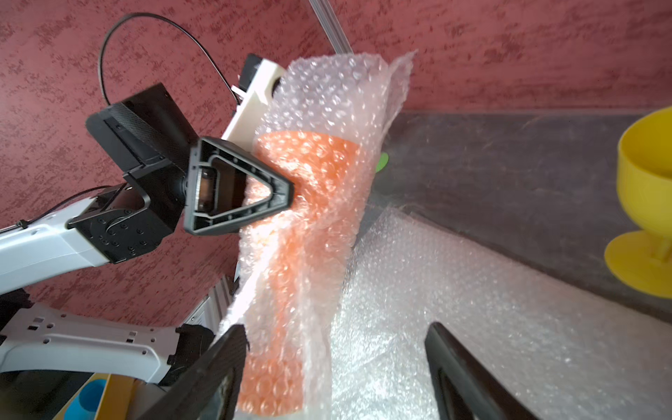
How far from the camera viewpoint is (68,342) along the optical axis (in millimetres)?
307

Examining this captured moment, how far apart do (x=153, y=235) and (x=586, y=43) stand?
0.637m

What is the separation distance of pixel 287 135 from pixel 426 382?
30.8 cm

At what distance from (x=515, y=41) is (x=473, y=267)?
38.4 cm

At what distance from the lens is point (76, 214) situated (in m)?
0.229

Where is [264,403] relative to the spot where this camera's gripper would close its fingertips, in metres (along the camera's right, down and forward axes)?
(-0.040, 0.057, 0.042)

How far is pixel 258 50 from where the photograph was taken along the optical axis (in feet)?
2.050

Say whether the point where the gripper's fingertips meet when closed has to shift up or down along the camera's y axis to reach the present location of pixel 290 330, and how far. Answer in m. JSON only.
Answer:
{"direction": "down", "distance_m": 0.021}

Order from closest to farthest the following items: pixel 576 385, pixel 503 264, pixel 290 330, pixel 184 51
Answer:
pixel 290 330 < pixel 576 385 < pixel 503 264 < pixel 184 51

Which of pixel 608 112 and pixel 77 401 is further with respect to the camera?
pixel 77 401

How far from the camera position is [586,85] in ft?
1.292

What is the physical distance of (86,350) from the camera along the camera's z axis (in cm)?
31.5

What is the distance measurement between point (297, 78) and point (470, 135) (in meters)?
0.480

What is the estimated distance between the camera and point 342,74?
0.161 metres

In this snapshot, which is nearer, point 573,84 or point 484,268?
point 484,268

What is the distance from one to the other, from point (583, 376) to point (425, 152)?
0.438 meters

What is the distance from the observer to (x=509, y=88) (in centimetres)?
48.3

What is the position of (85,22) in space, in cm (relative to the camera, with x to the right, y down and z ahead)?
(-46.7, -32.3, 44.5)

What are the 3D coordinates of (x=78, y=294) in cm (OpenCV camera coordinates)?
(-60.0, 19.6, 55.8)

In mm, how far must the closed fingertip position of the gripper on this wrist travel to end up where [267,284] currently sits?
66

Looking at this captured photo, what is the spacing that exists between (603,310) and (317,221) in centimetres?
31.4

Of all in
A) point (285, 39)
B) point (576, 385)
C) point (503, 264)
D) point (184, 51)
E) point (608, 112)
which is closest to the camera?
point (576, 385)

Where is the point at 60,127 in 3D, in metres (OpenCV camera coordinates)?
(-0.537, -0.144, 0.464)

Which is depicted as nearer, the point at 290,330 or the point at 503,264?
the point at 290,330

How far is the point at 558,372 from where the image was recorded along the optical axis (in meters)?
0.232

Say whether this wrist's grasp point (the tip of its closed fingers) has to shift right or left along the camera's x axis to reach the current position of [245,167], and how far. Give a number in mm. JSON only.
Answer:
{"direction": "left", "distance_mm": 57}

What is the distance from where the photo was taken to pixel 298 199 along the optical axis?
148mm
